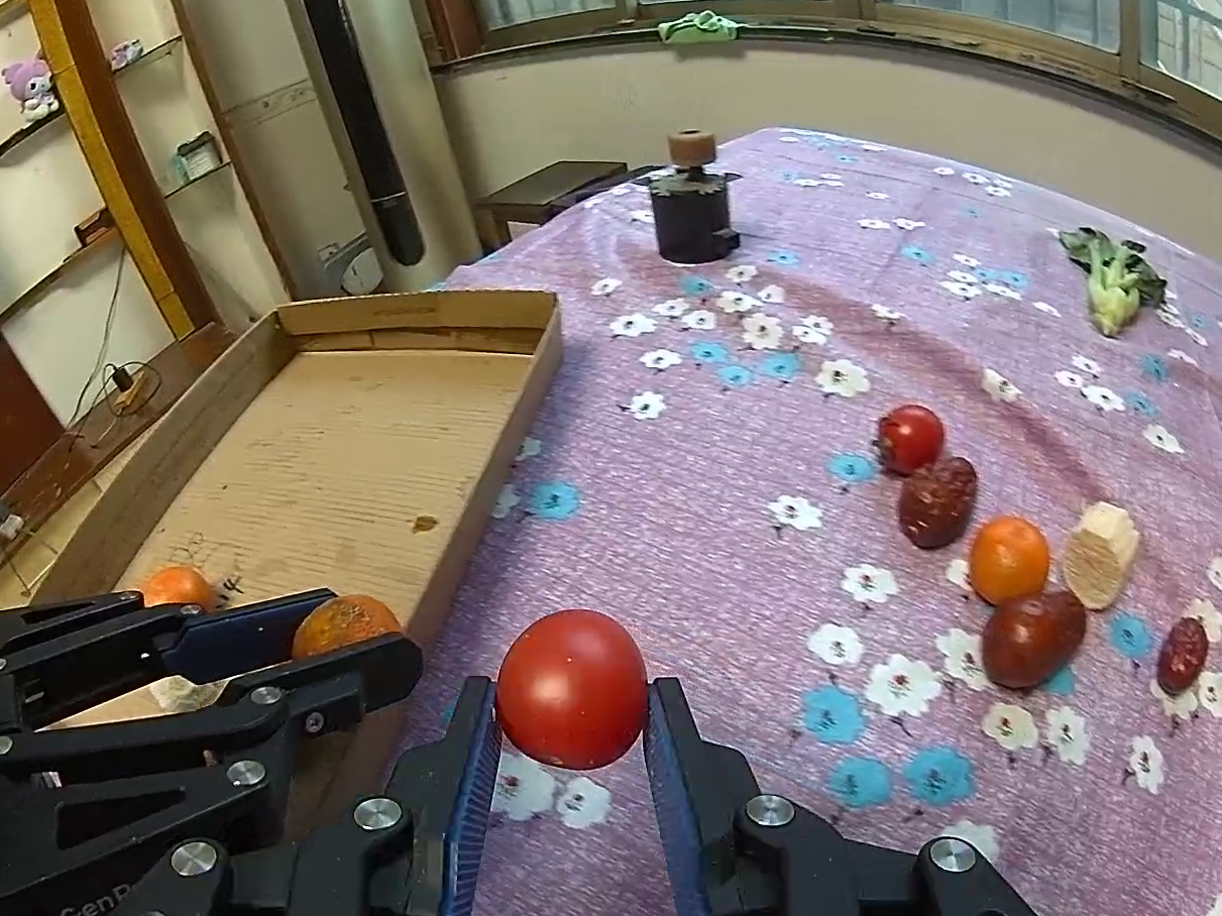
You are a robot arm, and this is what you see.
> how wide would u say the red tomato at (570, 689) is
I'd put it at 2.8 cm.
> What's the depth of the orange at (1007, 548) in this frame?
Maybe 17.9 cm.
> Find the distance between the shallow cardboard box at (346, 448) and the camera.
Its depth is about 30.9 cm.
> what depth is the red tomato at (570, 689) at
10.9 cm.
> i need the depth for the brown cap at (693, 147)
Somewhere near 35.5 cm.
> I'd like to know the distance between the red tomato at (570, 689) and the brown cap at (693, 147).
They're about 38.9 cm apart.
